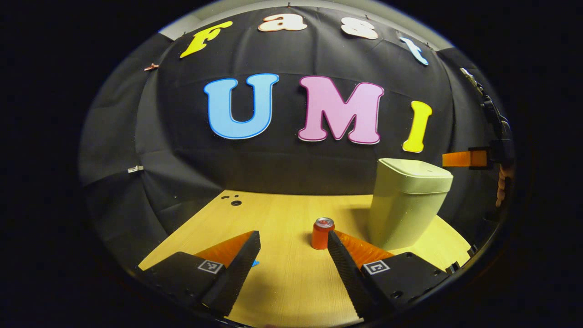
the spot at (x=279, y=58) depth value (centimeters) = 43.5
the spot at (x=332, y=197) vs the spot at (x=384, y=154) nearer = spot at (x=384, y=154)
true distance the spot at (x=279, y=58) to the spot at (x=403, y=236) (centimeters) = 82.9
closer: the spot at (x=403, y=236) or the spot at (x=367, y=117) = spot at (x=403, y=236)
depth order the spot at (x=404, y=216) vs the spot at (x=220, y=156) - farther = spot at (x=220, y=156)
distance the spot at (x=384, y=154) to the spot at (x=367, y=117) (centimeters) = 20.4
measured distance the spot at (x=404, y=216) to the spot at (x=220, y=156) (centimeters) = 75.1
